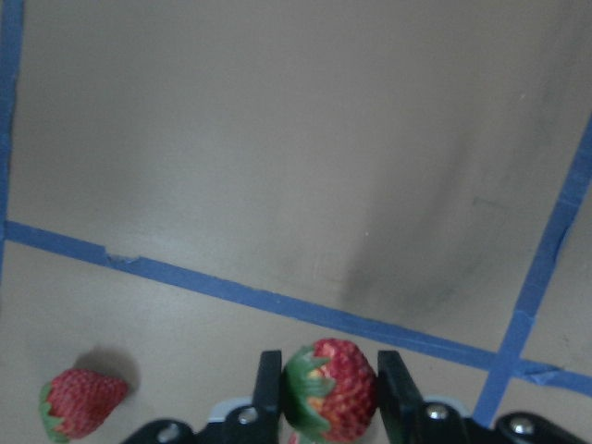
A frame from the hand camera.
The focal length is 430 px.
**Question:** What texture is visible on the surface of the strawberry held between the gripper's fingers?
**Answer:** Its surface is bumpy and dotted with small seed-like marks.

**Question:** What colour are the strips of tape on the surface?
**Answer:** The strips of tape are blue.

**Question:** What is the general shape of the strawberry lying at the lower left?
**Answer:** It is roughly conical, tapering from its leafy end to a rounded tip.

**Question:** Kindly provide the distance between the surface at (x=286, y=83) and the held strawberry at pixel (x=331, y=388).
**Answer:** approx. 11.6 cm

